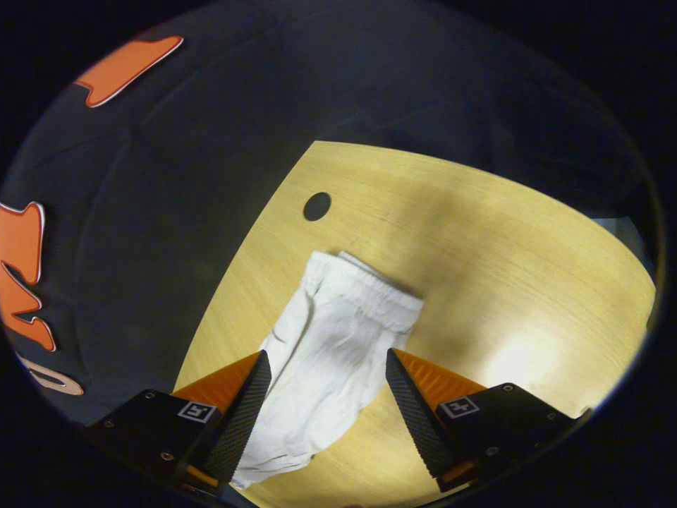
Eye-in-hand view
[request] How far away from the viewer does the trousers at pixel (328, 353) sit? Tell me briefly.
[reply] Roughly 24 cm from the viewpoint.
[request] Let me know the depth of the spot at pixel (348, 204). Tell me briefly.
[reply] About 33 cm.
[request] Depth of the spot at pixel (316, 288) from the viewer? Tell me briefly.
[reply] Estimated at 29 cm.
[request] Estimate the camera's range to the elastic waist at pixel (369, 293). Tell me briefly.
[reply] Estimated at 25 cm.
[request] the depth at the spot at pixel (212, 331)? Tell me briefly.
[reply] 42 cm from the camera.
